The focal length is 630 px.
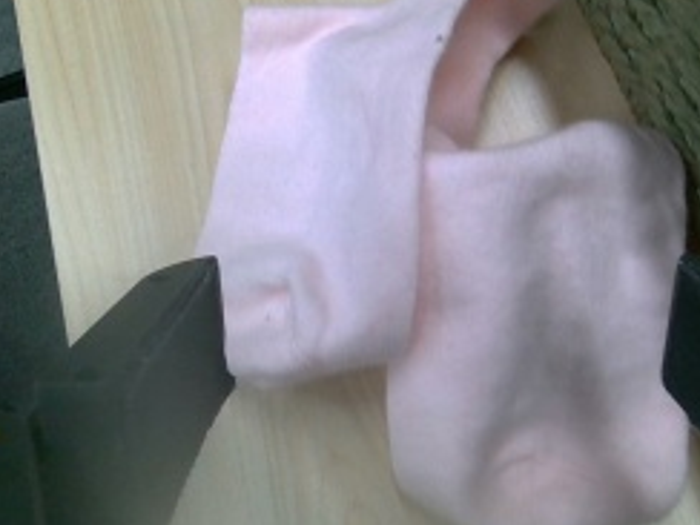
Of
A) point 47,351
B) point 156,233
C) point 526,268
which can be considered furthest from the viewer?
point 47,351

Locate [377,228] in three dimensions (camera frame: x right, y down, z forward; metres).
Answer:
(0.006, -0.008, 0.143)

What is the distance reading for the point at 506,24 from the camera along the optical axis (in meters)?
0.18

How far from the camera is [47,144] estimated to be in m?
0.22

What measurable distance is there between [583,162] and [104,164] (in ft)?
0.50

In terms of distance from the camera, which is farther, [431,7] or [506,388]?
[431,7]

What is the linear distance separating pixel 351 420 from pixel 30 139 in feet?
0.77

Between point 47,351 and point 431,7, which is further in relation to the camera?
point 47,351

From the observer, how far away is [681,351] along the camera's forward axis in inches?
3.51

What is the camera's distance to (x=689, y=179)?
0.502 ft

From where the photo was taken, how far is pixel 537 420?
153 mm

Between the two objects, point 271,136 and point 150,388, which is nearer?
point 150,388

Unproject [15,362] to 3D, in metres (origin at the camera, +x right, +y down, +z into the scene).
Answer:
(-0.163, 0.049, 0.316)

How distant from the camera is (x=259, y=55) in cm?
19.2

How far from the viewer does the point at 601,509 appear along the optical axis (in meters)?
0.15

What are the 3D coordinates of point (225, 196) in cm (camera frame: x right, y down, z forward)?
(-3.6, -1.9, 18.6)

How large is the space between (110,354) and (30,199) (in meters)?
0.27

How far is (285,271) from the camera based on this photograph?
0.518 ft

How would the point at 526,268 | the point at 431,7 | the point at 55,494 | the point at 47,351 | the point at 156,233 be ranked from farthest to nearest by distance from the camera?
1. the point at 47,351
2. the point at 156,233
3. the point at 431,7
4. the point at 526,268
5. the point at 55,494

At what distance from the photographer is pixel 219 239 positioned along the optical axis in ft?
0.60

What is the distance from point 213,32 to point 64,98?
0.188 ft

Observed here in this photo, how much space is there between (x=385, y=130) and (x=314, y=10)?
6.2 centimetres
